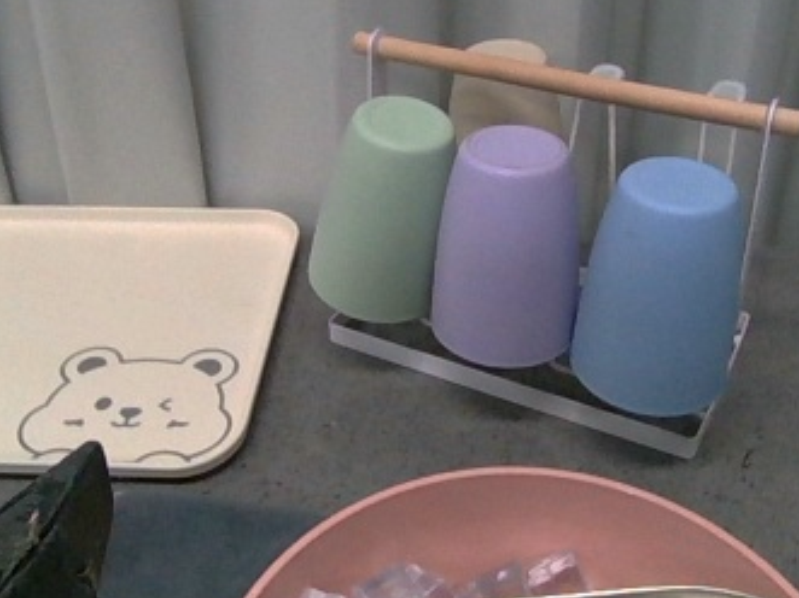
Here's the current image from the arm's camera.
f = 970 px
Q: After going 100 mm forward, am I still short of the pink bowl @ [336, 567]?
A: Yes.
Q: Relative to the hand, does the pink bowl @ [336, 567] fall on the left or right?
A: Left.
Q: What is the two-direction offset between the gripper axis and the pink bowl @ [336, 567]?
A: Left: 33 mm, then down: 197 mm.
